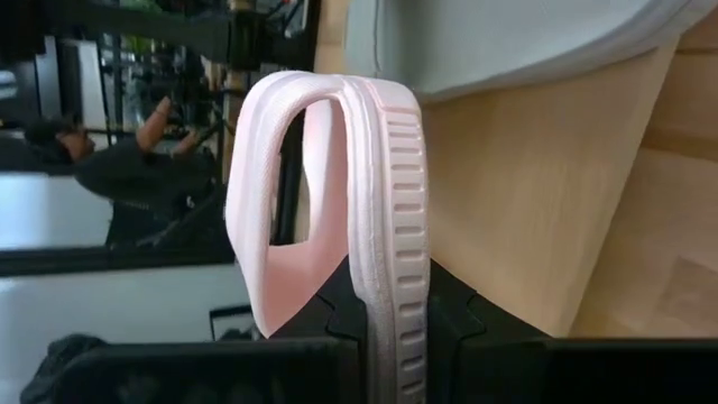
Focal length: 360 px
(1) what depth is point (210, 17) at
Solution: 51 centimetres
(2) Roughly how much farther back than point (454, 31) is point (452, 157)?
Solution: 4 centimetres
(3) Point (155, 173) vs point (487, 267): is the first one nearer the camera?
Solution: No
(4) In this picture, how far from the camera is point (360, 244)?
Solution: 7 centimetres
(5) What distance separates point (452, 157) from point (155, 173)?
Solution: 193 centimetres
